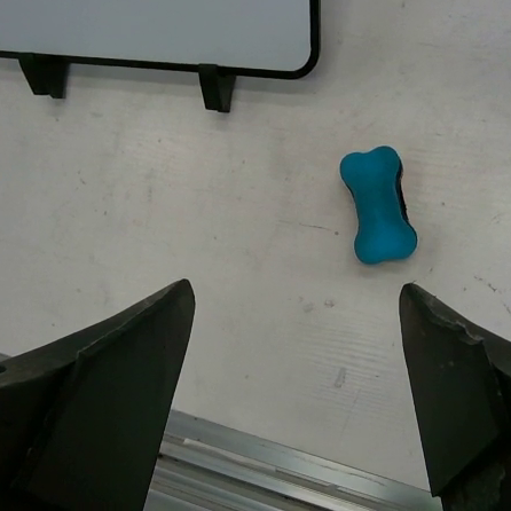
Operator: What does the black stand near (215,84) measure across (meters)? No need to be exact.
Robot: 0.02 meters
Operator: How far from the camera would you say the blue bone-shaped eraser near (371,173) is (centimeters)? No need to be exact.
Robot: 28 centimeters
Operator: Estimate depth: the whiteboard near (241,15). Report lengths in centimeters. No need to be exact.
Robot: 27 centimeters
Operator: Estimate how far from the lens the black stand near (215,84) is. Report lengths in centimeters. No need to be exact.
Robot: 30 centimeters
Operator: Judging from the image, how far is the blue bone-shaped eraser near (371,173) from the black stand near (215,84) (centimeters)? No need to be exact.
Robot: 12 centimeters
